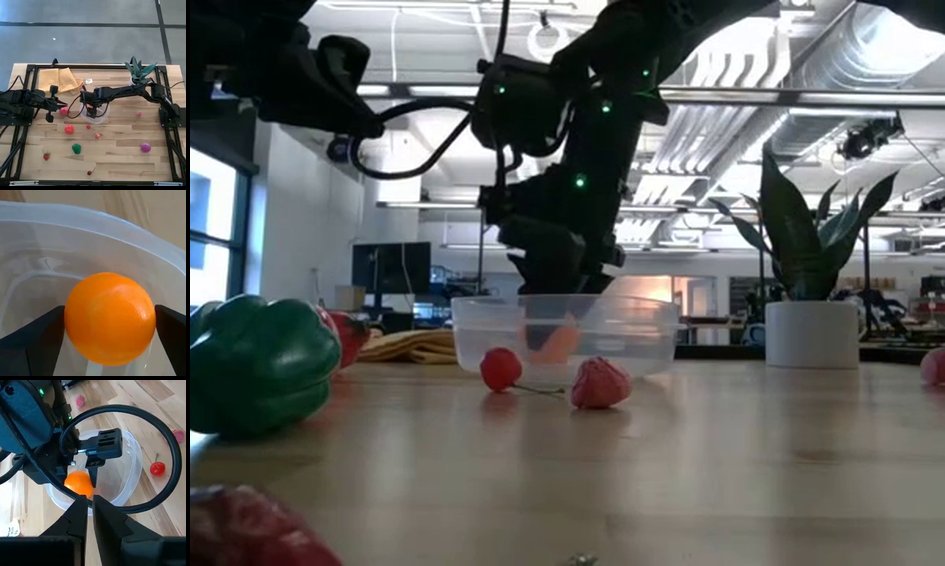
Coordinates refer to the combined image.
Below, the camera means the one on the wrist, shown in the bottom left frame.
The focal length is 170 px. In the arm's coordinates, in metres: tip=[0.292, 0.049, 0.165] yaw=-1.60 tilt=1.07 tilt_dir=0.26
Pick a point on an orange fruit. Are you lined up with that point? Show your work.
Orange fruit: pixel (78, 483)
Where the gripper would land if it went straight down: (142, 554)
Offset right in the image ≈ -0.063 m
Offset up in the image ≈ 0.097 m
Image right, in the arm's axes = (cos(yaw), sin(yaw)) = (cos(-1.60), sin(-1.60)) = (-0.029, -1.000)
Image up, in the arm's axes = (-sin(yaw), cos(yaw)) = (1.000, -0.029)
Move = offset right * image right + offset up * image up = -0.063 * (-0.029, -1.000) + 0.097 * (1.000, -0.029) = (0.099, 0.060) m
Target = tip + move = (0.292, 0.049) + (0.099, 0.060) = (0.391, 0.109) m
Distance to move = sqrt(0.099^2 + 0.060^2) = 0.116 m
Lined up (within 0.02 m)? 0.116 >= 0.02, so no
